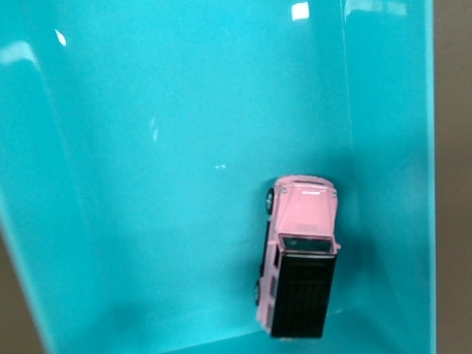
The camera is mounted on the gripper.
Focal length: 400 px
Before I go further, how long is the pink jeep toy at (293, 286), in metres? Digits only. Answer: 0.126
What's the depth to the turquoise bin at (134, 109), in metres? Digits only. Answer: 0.288
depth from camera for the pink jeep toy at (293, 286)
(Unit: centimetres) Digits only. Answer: 30.0
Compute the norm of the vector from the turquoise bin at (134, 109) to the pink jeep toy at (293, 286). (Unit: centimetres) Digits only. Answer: 17.4
